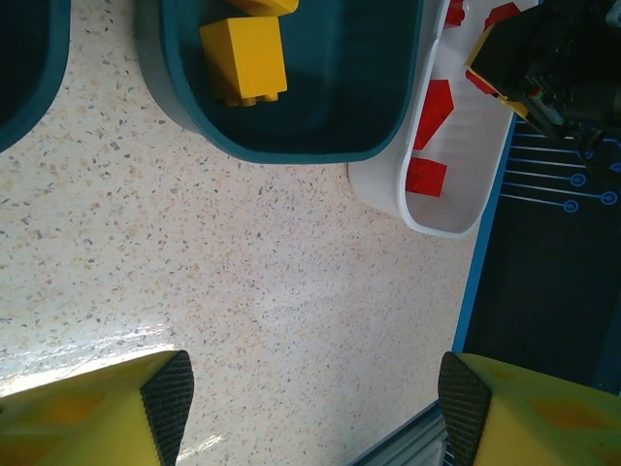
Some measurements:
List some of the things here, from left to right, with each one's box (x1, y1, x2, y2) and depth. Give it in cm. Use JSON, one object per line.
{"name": "teal plastic bin", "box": [0, 0, 71, 152], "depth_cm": 12.1}
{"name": "teal plastic bin", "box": [137, 0, 423, 164], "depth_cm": 26.3}
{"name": "yellow toy block", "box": [200, 17, 287, 106], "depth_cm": 19.5}
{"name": "white plastic bin", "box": [349, 0, 513, 238], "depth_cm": 38.6}
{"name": "red toy block", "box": [406, 157, 447, 197], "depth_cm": 34.7}
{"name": "red toy block", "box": [414, 80, 454, 150], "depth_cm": 34.8}
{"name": "black mat", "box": [464, 123, 621, 394], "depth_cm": 55.0}

